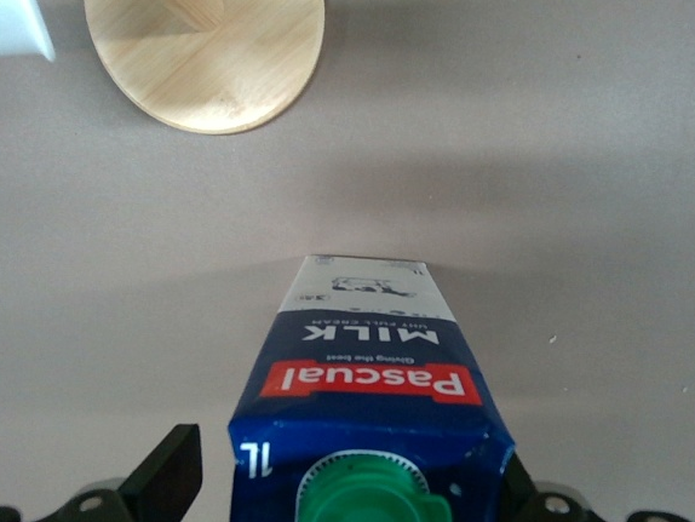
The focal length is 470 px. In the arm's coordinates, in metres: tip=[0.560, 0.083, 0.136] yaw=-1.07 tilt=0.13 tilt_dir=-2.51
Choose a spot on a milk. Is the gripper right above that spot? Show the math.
Milk: pixel (365, 435)
Where the gripper would land: (348, 324)
Gap right in the picture ~ 0.009 m
Gap up in the picture ~ 0.036 m (measured parallel to the ground, though from here the point appears below the landing spot)
Picture right, in the arm's axes = (cos(yaw), sin(yaw)) = (cos(-1.07), sin(-1.07)) = (0.480, -0.877)
Picture up, in the arm's axes = (-sin(yaw), cos(yaw)) = (0.877, 0.480)
Move = gap right * picture right + gap up * picture up = 0.009 * (0.480, -0.877) + 0.036 * (0.877, 0.480) = (0.036, 0.009) m
Target = tip + move = (0.560, 0.083) + (0.036, 0.009) = (0.596, 0.092) m
Distance to move = sqrt(0.036**2 + 0.009**2) = 0.037 m
Lined up (within 0.02 m)? 0.037 >= 0.02, so no
